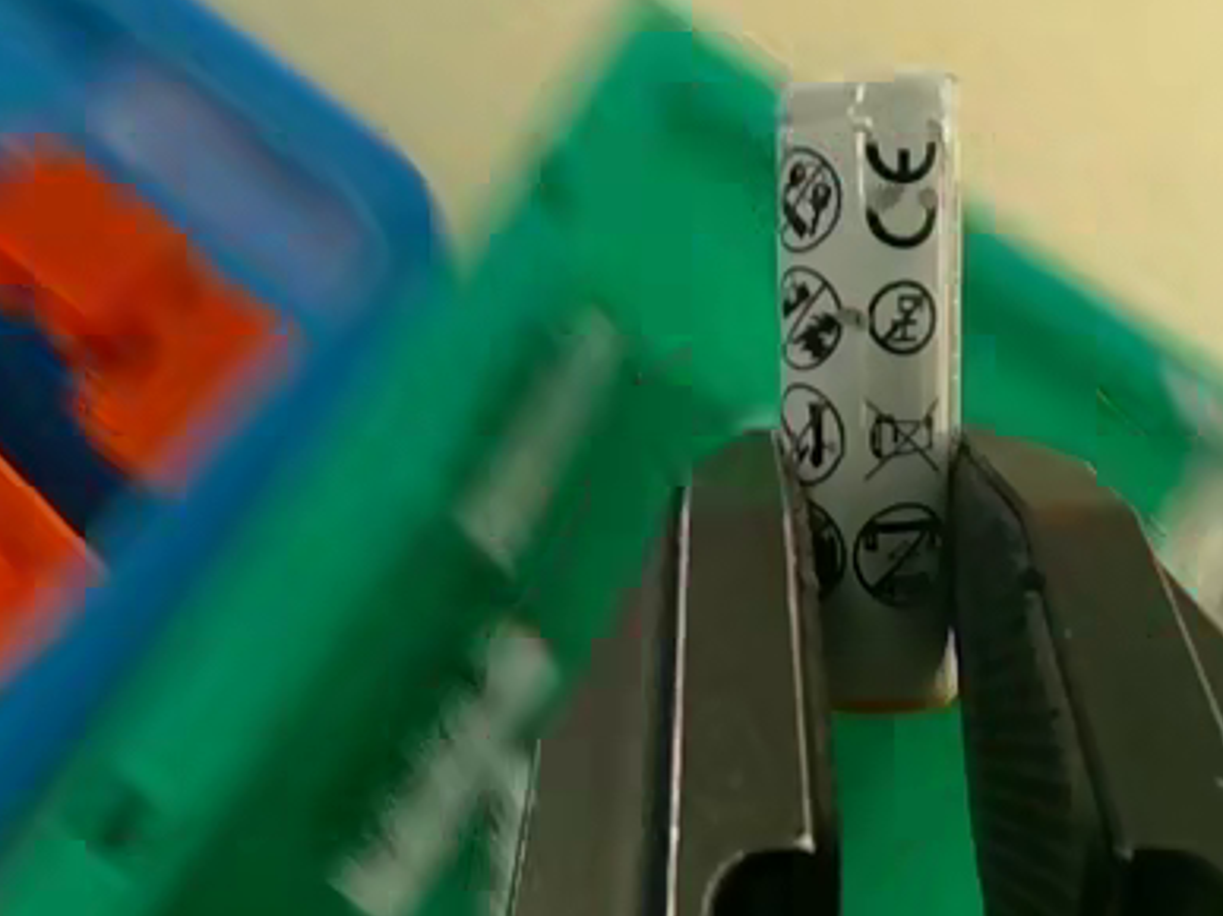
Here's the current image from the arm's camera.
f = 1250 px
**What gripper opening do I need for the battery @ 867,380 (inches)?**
0.5 inches

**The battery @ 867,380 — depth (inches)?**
Around 3.5 inches.

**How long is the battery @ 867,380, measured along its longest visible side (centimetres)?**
Probably 4.6 centimetres.

